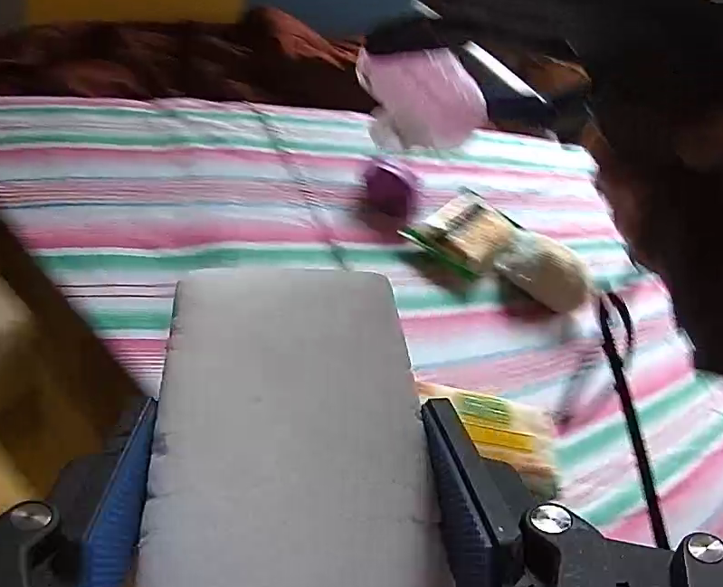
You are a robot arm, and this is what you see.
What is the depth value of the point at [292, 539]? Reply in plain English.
The point at [292, 539] lies at roughly 0.086 meters from the camera.
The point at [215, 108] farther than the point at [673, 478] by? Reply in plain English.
Relative to the camera, the point at [215, 108] is deeper than the point at [673, 478] by 0.128 meters.
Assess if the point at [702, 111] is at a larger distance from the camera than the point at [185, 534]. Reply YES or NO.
YES
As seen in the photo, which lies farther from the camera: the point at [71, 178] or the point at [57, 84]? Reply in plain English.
Out of the point at [71, 178] and the point at [57, 84], the one further from the camera is the point at [57, 84].
